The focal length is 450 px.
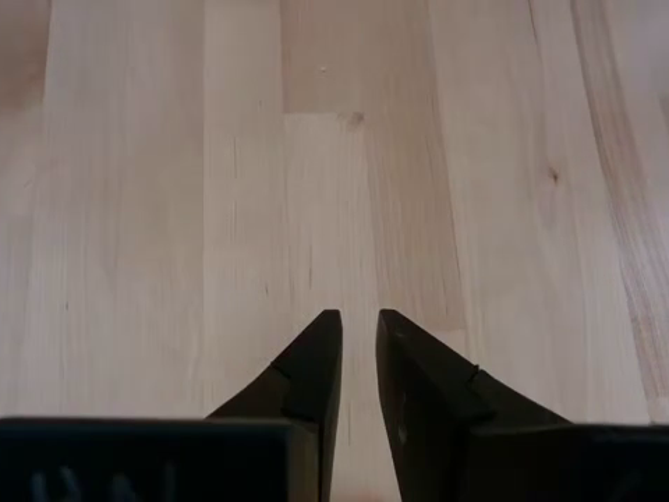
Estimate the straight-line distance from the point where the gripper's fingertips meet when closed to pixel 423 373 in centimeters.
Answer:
3.8

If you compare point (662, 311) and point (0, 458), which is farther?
point (662, 311)

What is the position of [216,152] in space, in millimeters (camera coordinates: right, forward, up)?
(-68, 258, 56)

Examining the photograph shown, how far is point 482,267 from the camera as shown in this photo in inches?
10.02

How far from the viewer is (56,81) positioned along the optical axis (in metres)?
0.26

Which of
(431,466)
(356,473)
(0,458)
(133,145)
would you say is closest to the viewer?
(0,458)

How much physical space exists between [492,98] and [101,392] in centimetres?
27.8

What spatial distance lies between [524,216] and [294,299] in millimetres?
140

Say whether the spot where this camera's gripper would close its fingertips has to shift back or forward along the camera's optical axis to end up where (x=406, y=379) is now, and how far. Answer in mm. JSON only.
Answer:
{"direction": "back", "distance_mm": 30}

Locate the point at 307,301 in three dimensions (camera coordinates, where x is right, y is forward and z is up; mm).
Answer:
(-15, 242, -27)

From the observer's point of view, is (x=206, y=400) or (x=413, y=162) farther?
(x=413, y=162)

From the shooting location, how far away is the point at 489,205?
0.26 metres

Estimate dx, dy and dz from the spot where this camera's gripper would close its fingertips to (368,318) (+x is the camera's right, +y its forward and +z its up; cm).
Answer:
(1.2, 13.3, -1.6)

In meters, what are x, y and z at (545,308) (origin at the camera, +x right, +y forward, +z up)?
(0.116, 0.252, -0.032)

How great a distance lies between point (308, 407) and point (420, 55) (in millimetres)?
272

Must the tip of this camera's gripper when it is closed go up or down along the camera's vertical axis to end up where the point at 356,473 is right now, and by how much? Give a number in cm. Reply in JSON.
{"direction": "down", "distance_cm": 9.1}

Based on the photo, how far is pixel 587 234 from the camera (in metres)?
0.27

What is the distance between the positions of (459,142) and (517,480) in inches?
9.80

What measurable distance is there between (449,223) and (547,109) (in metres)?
0.10

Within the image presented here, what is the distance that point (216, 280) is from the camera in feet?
0.79

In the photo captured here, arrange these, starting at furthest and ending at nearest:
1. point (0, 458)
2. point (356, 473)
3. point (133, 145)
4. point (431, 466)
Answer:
point (133, 145) → point (356, 473) → point (431, 466) → point (0, 458)

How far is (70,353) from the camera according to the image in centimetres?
22.6

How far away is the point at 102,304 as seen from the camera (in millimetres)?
233

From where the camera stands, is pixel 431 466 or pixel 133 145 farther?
pixel 133 145

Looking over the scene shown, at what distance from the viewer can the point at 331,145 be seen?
0.868 feet

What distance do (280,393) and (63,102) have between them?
268 mm

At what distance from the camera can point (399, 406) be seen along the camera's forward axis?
0.276 feet
